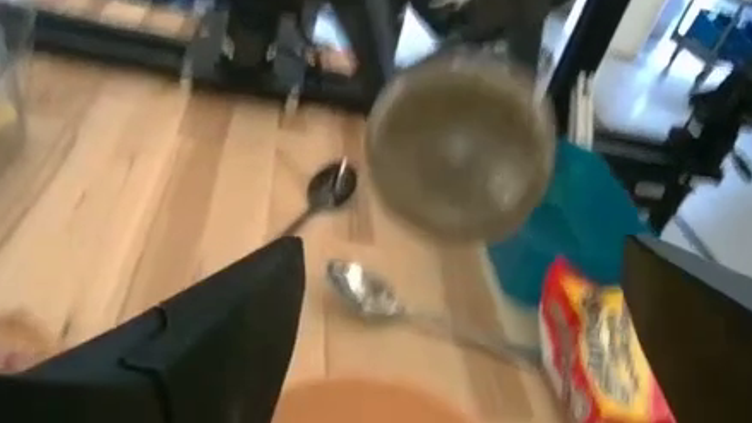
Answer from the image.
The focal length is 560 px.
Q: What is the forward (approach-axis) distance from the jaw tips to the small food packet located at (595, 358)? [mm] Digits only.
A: 185
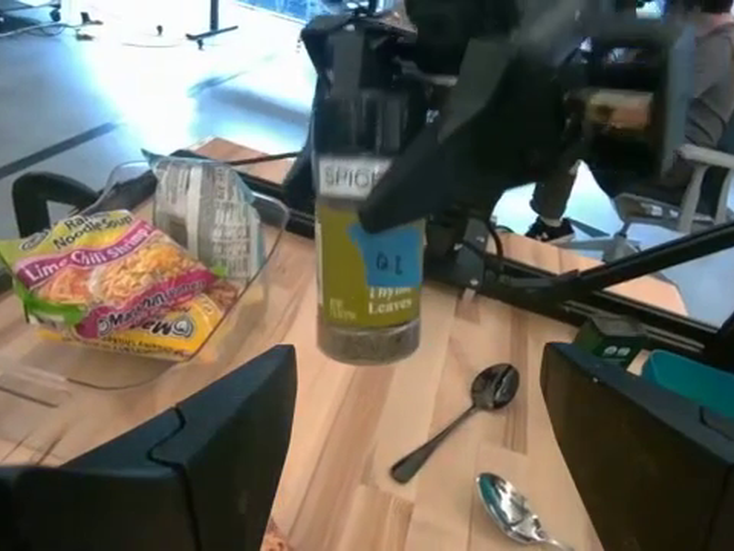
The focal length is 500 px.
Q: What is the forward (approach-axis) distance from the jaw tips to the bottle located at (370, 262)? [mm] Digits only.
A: 78
